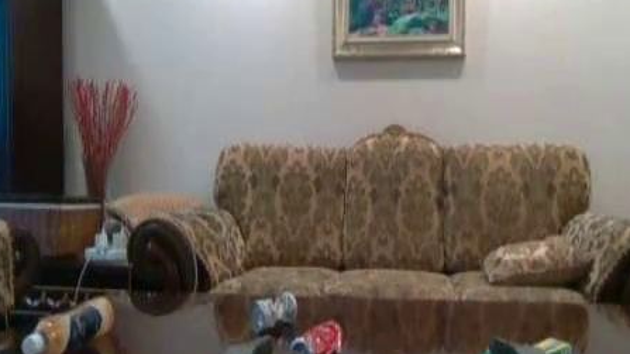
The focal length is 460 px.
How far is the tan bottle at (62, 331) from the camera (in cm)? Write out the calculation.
True span ≈ 20.6 cm
Opposite edges: (22, 352), (112, 307)
Span in the image = √((112 − 22)² + (352 − 307)²) = 101 px
Distance = focal length × true span / span in the image = 460 × 20.6 / 101 = 93.8 cm
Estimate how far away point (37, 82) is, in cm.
277.0
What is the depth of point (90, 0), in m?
2.96
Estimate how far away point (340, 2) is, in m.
2.80
